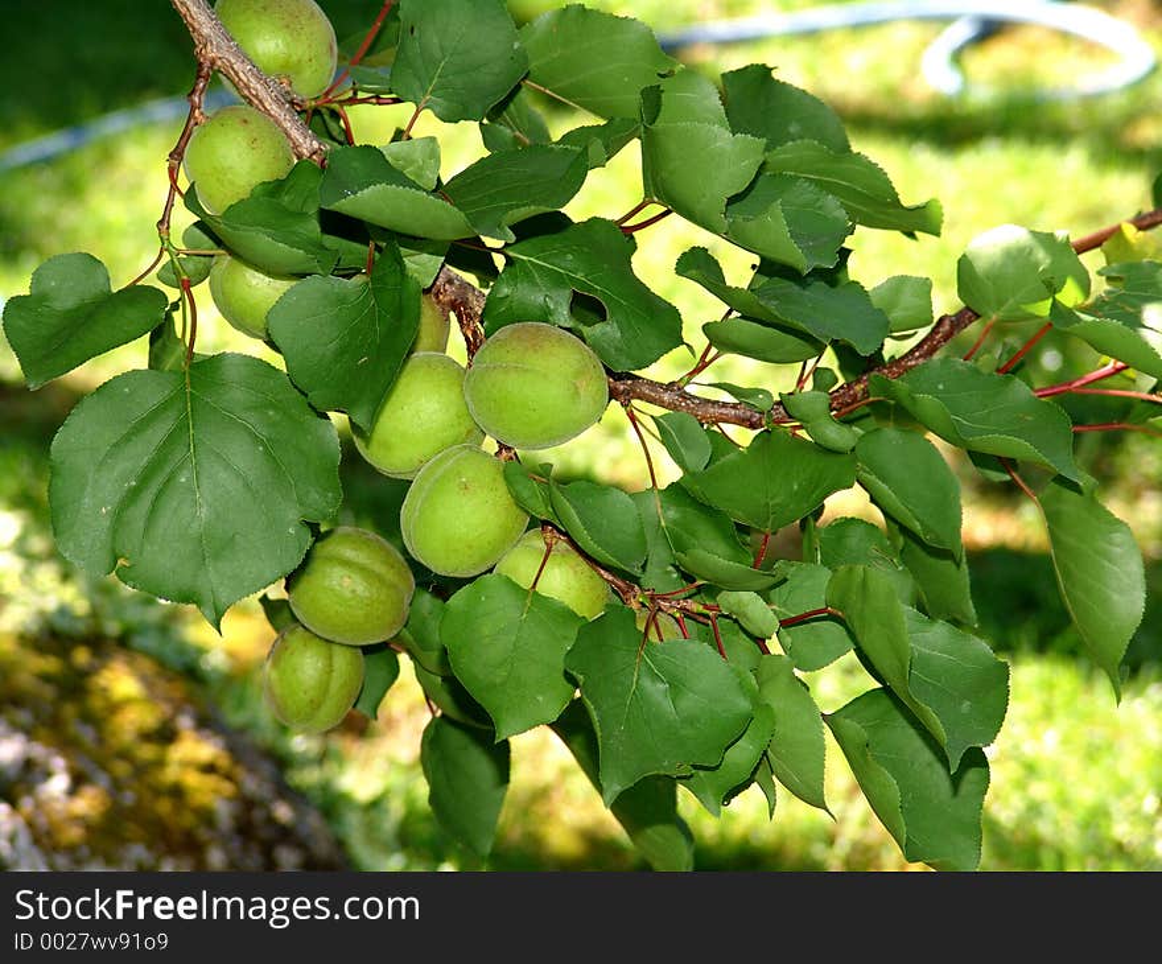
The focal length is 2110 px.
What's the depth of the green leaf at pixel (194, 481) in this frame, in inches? That's 21.2 in.
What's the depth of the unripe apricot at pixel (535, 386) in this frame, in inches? That's 21.2 in.
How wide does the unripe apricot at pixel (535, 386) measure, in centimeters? My estimate is 3.3 cm.
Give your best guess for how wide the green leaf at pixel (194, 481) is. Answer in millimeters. Approximately 74 mm.
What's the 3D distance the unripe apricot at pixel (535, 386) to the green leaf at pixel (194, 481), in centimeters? It's about 9.0 cm.
